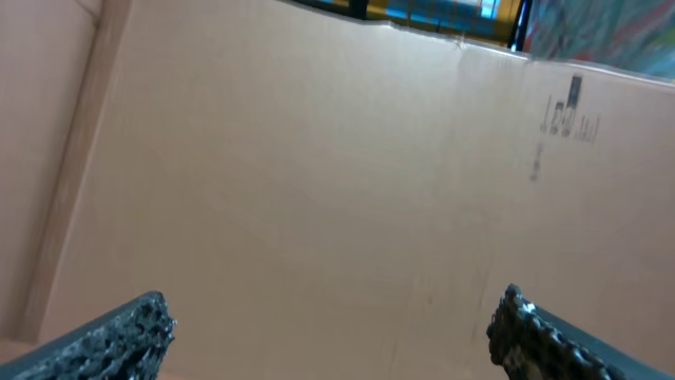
| the point at (505, 280) depth from viewpoint (centimeters) | 66.7 |
| the point at (142, 122) distance from the point at (647, 159) (centimeters) | 99.3 |
| the point at (488, 293) range from camera (centimeters) | 66.6 |
| lens-to-point at (596, 246) distance (centimeters) | 67.1 |
